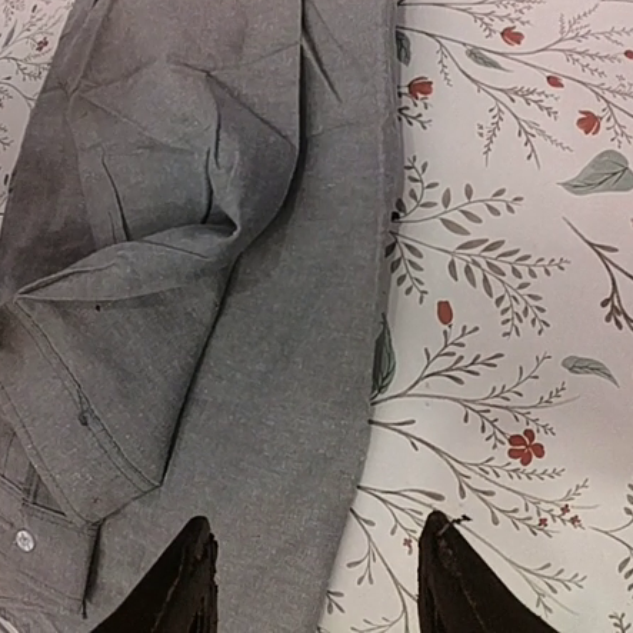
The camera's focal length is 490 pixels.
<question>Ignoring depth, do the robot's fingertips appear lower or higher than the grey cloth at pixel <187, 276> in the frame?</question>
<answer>lower</answer>
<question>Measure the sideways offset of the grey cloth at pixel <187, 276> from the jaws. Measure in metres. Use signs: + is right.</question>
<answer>-0.049</answer>
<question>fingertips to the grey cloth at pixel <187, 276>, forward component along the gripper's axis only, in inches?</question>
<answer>4.4</answer>
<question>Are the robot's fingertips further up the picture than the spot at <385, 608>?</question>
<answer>yes</answer>
